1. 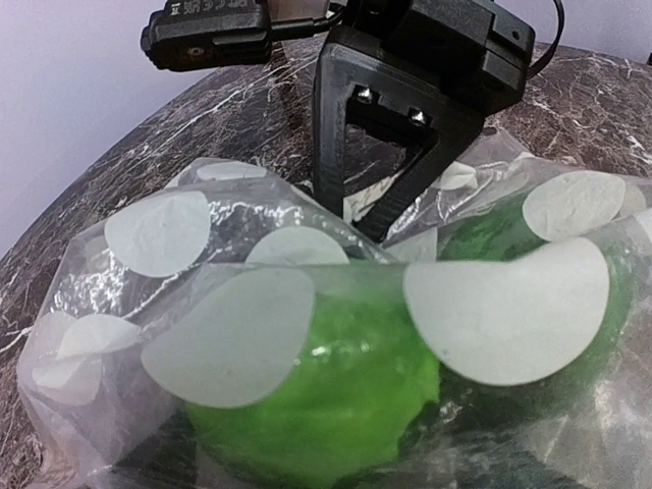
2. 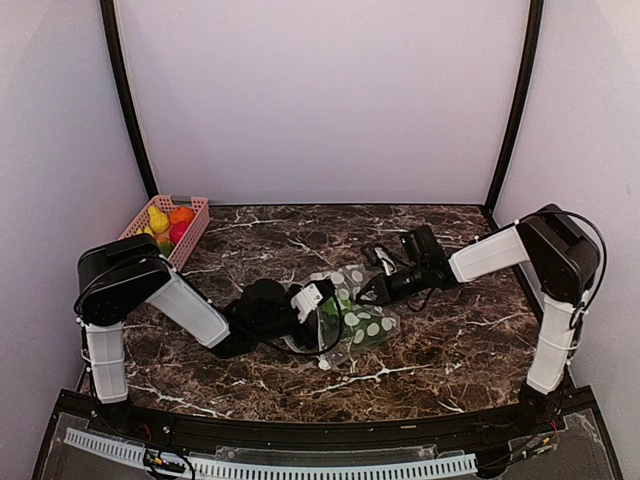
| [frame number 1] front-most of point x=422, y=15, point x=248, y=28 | Point x=422, y=15 |
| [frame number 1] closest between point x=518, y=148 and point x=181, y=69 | Point x=181, y=69 |
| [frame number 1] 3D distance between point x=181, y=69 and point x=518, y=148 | 222 mm |
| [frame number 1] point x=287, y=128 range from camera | 309 mm |
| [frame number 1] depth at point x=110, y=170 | 367 mm |
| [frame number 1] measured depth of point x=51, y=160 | 377 mm |
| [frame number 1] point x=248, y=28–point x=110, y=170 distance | 341 mm |
